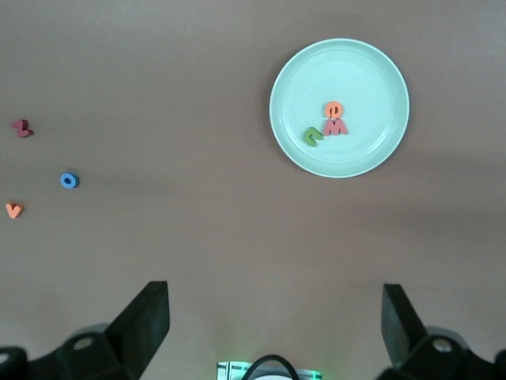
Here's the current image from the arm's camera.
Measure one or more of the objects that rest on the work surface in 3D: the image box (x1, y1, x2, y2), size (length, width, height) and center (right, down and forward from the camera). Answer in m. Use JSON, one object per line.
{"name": "turquoise plate", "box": [269, 39, 409, 178], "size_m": [0.194, 0.194, 0.021], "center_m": [0.124, -0.116, 0.513]}

